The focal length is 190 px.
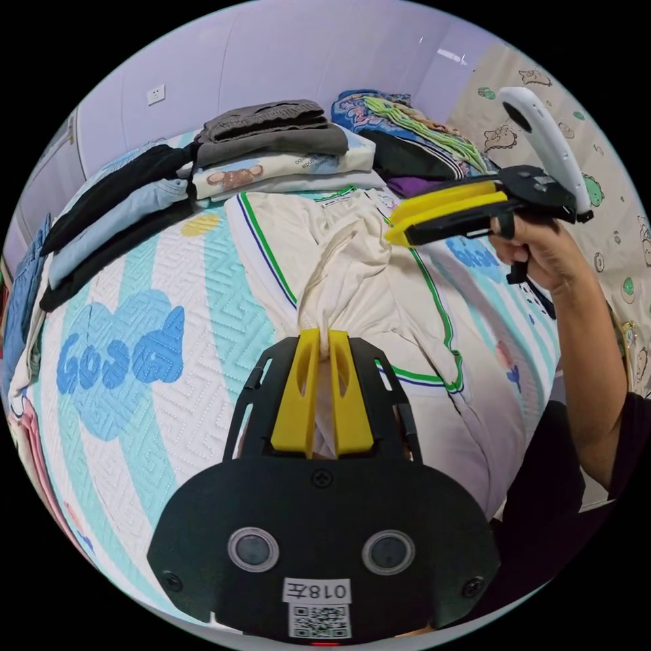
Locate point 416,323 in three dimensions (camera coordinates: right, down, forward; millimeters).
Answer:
(130, -12, 266)

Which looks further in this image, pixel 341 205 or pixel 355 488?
pixel 341 205

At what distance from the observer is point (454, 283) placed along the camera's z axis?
1.161 ft

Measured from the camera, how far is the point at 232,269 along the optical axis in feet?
0.880

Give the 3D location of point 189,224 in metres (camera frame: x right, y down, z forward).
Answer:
(-0.285, -0.221, 0.291)

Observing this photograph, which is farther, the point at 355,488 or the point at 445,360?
the point at 445,360

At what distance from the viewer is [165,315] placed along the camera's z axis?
0.216 metres

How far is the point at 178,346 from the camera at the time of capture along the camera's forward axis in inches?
8.04

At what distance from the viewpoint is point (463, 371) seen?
0.810ft

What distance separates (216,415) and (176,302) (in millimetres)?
175

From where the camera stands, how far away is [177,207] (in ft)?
0.872

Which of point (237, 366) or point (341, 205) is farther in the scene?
point (341, 205)

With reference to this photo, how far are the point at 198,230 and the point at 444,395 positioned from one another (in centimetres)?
51.0

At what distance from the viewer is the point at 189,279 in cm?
24.6

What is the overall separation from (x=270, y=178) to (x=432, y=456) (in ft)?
1.879

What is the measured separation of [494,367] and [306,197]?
0.529 metres

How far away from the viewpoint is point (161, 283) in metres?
0.233

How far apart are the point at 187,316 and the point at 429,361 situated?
348 mm

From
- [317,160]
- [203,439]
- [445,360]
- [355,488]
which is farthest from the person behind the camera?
[317,160]

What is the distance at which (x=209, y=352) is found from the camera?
21.2cm

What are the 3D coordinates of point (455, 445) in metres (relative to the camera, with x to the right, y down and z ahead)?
(0.173, 0.155, 0.199)

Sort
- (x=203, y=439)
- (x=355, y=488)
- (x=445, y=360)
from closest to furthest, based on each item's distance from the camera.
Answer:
1. (x=355, y=488)
2. (x=203, y=439)
3. (x=445, y=360)

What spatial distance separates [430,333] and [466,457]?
0.192m
